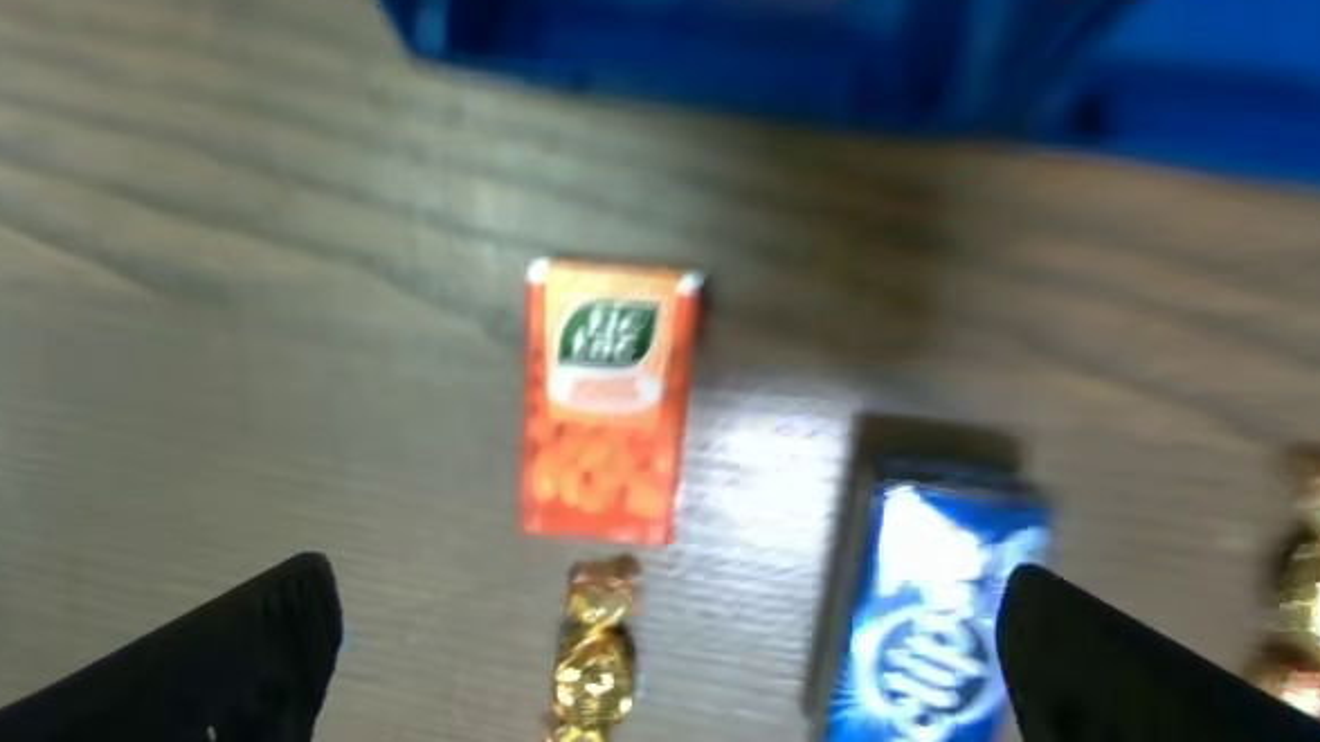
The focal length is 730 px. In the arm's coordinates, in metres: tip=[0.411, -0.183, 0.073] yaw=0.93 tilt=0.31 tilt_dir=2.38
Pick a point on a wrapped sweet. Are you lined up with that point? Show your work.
Wrapped sweet: pixel (594, 657)
Going straight down, the gripper lands at: (661, 444)
Offset right in the picture: about -0.017 m
Offset up in the picture: about -0.059 m
Picture right, in the arm's axes = (cos(yaw), sin(yaw)) = (cos(0.93), sin(0.93)) = (0.598, 0.802)
Picture up, in the arm's axes = (-sin(yaw), cos(yaw)) = (-0.802, 0.598)
Move = offset right * picture right + offset up * picture up = -0.017 * (0.598, 0.802) + (-0.059) * (-0.802, 0.598) = (0.037, -0.049) m
New position = tip + move = (0.411, -0.183) + (0.037, -0.049) = (0.448, -0.232) m
Length of the move = sqrt(0.037^2 + (-0.049)^2) = 0.061 m
Lined up (within 0.02 m)? 0.061 >= 0.02, so no
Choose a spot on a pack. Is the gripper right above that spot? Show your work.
Pack: pixel (916, 605)
Going straight down, the gripper lands at: (661, 444)
Offset right in the picture: about 0.056 m
Offset up in the picture: about -0.031 m
Picture right, in the arm's axes = (cos(yaw), sin(yaw)) = (cos(0.93), sin(0.93)) = (0.598, 0.802)
Picture up, in the arm's axes = (-sin(yaw), cos(yaw)) = (-0.802, 0.598)
Move = offset right * picture right + offset up * picture up = 0.056 * (0.598, 0.802) + (-0.031) * (-0.802, 0.598) = (0.058, 0.026) m
New position = tip + move = (0.411, -0.183) + (0.058, 0.026) = (0.469, -0.157) m
Length of the move = sqrt(0.058^2 + 0.026^2) = 0.064 m
Lined up (within 0.02 m)? 0.064 >= 0.02, so no
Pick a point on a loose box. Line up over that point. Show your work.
Loose box: pixel (603, 401)
Going straight down, the gripper lands at: (661, 444)
Offset right in the picture: about -0.014 m
Offset up in the picture: about 0.010 m
Picture right, in the arm's axes = (cos(yaw), sin(yaw)) = (cos(0.93), sin(0.93)) = (0.598, 0.802)
Picture up, in the arm's axes = (-sin(yaw), cos(yaw)) = (-0.802, 0.598)
Move = offset right * picture right + offset up * picture up = -0.014 * (0.598, 0.802) + 0.010 * (-0.802, 0.598) = (-0.016, -0.005) m
New position = tip + move = (0.411, -0.183) + (-0.016, -0.005) = (0.395, -0.188) m
Length of the move = sqrt((-0.016)^2 + (-0.005)^2) = 0.017 m
Already lined up (within 0.02 m)? 0.017 < 0.02, so yes
